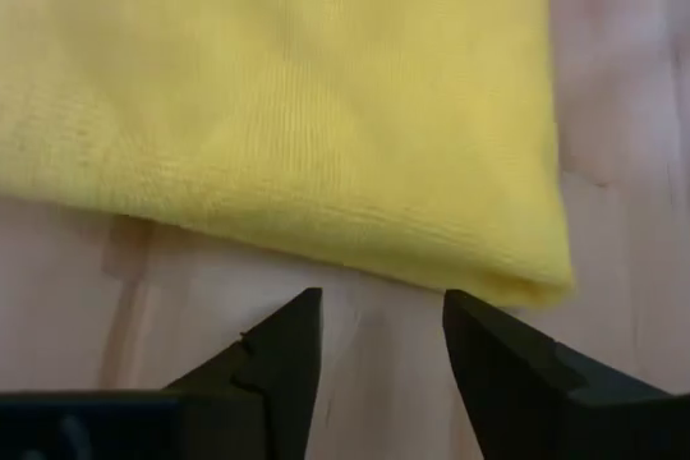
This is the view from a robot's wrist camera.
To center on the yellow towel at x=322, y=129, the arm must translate left.
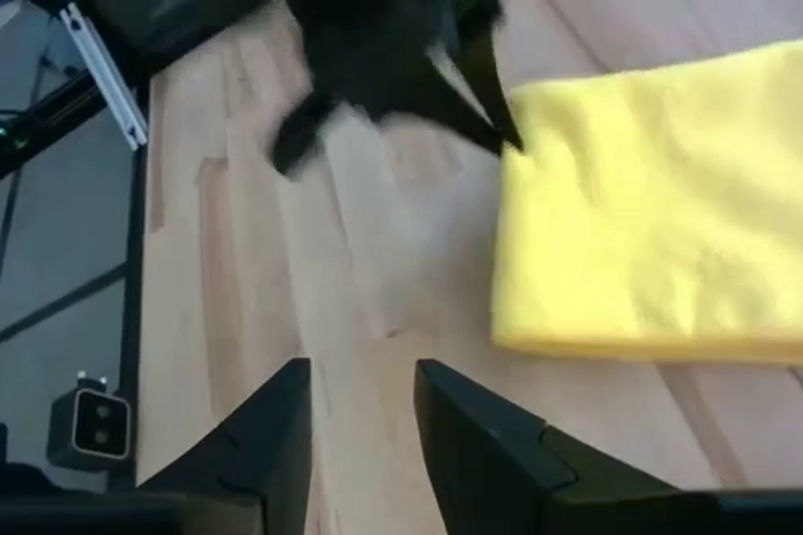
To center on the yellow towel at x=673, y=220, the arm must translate right.
